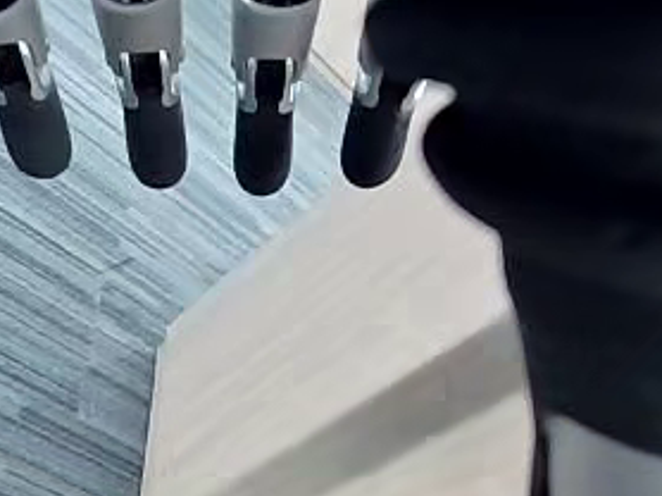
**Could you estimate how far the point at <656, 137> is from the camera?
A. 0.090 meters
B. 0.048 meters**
B

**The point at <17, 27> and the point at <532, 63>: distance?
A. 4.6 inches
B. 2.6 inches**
A

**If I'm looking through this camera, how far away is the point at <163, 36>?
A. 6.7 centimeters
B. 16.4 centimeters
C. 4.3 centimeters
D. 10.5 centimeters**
B

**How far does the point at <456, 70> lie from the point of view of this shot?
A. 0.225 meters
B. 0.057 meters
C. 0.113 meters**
B

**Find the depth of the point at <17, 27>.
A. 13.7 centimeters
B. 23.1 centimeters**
A

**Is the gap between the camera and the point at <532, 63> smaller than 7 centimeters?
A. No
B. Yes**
B

